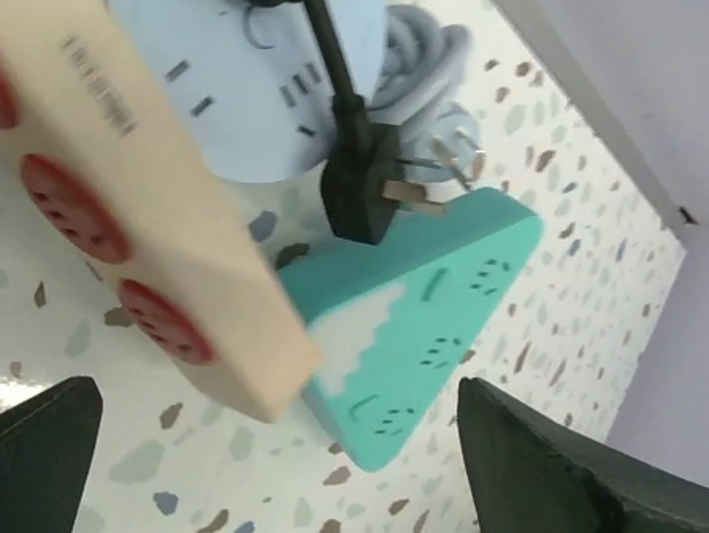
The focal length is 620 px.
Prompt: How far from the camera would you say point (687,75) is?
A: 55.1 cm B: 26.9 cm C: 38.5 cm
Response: C: 38.5 cm

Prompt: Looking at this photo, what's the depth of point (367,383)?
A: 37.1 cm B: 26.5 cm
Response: B: 26.5 cm

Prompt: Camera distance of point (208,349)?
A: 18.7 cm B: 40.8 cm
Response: A: 18.7 cm

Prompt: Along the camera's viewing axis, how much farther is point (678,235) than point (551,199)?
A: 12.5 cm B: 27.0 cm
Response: B: 27.0 cm

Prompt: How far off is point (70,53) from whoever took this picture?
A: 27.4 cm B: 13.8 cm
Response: B: 13.8 cm

